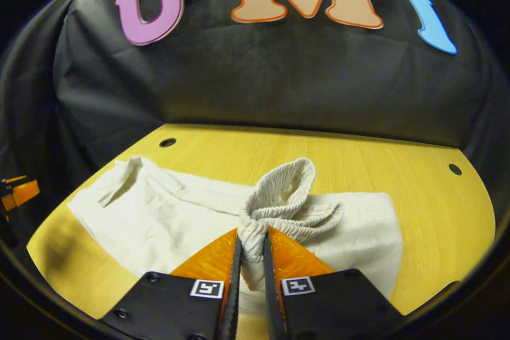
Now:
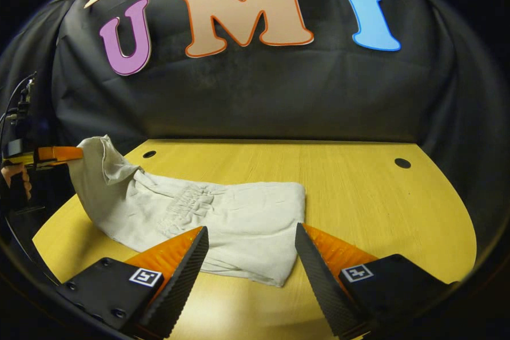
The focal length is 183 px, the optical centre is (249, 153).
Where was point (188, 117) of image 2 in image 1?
[222, 98]
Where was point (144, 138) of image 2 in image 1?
[161, 122]
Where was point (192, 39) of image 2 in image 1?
[242, 1]
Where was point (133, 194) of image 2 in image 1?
[149, 201]
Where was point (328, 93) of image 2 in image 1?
[393, 85]
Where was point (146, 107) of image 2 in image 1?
[166, 84]
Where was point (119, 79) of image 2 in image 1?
[134, 51]
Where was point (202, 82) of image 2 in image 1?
[247, 55]
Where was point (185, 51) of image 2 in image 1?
[230, 14]
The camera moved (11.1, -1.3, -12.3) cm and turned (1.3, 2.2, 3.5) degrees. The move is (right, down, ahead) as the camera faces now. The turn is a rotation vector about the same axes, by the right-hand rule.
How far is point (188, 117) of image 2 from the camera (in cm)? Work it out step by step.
Match in image 1: (222, 98)
Lens distortion: too large to triangulate
Depth by eye ≈ 61.5 cm
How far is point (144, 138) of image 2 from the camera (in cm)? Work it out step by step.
Match in image 1: (161, 122)
Lens distortion: too large to triangulate
Depth by eye ≈ 73.9 cm
